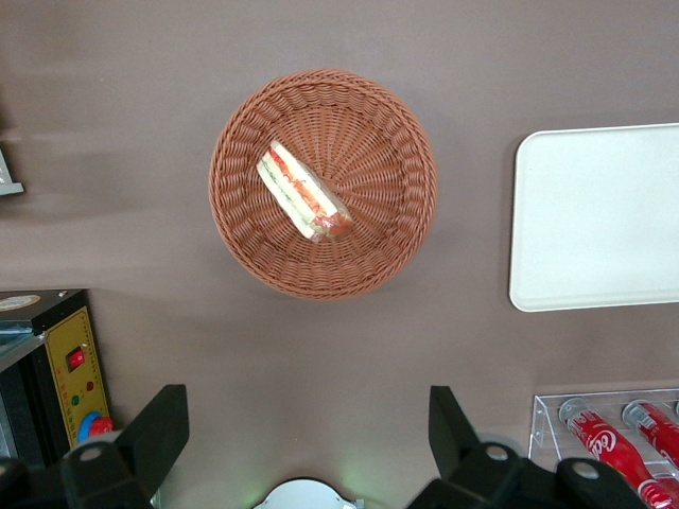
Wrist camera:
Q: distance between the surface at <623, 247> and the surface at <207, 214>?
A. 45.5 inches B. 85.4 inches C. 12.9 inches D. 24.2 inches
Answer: D
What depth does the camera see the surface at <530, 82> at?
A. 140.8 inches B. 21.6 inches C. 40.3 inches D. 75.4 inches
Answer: B
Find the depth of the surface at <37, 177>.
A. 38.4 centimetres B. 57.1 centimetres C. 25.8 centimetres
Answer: B
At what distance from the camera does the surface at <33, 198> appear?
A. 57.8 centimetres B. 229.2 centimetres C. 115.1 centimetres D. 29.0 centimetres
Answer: A
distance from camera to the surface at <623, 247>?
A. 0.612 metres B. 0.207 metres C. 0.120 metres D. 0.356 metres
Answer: A
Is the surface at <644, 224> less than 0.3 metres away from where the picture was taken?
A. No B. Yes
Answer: A
